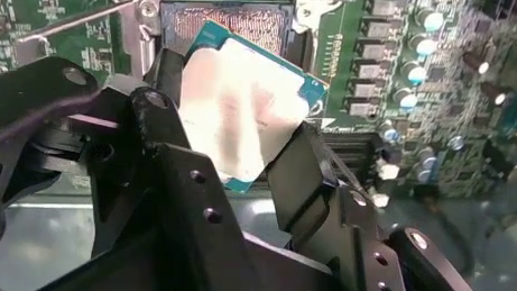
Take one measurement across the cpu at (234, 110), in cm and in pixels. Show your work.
Actual span ≈ 4.0 cm
Opposite edges: (182, 79), (286, 141)
Span in the image = √((286 - 182)² + (141 - 79)²) = 121 px
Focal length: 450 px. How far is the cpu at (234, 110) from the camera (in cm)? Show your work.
Distance from the camera = focal length · actual span / span in the image = 450 · 4.0 / 121 = 14.9 cm
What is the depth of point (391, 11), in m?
0.20
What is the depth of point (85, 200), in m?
0.26
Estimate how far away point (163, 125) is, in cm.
10.8
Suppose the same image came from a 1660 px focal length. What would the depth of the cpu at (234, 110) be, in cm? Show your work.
Distance from the camera = focal length · actual span / span in the image = 1660 · 4.0 / 121 = 54.9 cm
